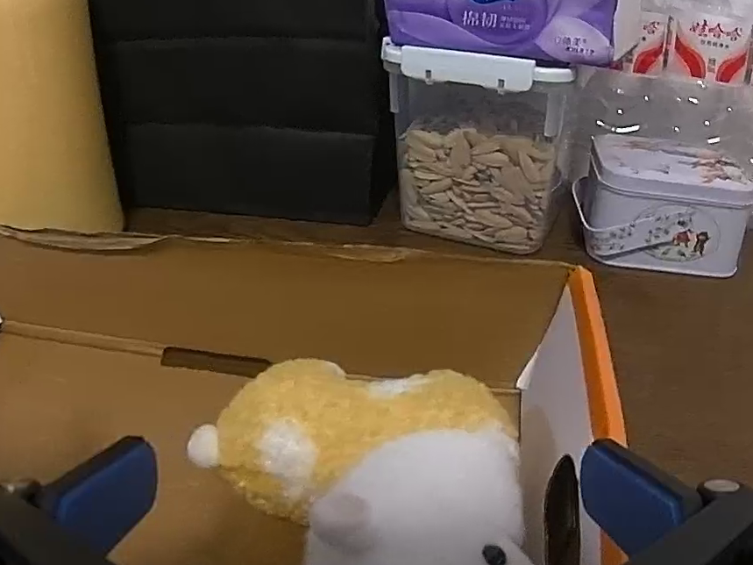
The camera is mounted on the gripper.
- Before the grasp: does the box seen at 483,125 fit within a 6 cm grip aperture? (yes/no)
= no
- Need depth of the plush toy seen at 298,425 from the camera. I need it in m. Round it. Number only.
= 0.21
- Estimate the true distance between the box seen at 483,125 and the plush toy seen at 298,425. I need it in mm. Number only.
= 230
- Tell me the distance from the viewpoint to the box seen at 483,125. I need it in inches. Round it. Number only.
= 14
